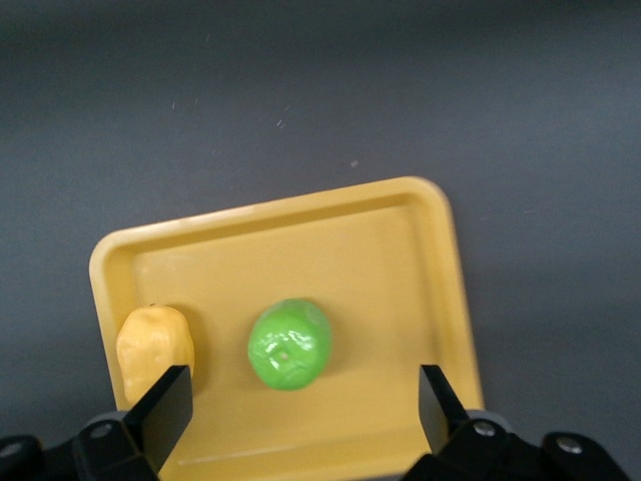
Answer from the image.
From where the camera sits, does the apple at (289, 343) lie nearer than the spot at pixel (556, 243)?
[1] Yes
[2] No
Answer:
[1] Yes
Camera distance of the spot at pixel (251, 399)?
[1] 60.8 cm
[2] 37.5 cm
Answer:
[2] 37.5 cm
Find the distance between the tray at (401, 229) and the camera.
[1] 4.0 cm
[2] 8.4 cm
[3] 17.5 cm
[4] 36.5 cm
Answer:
[4] 36.5 cm
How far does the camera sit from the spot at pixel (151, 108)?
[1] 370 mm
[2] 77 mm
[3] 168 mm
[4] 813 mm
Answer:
[1] 370 mm
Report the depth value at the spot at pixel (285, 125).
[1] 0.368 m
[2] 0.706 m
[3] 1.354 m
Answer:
[1] 0.368 m
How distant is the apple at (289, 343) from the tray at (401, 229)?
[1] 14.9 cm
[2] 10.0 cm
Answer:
[1] 14.9 cm
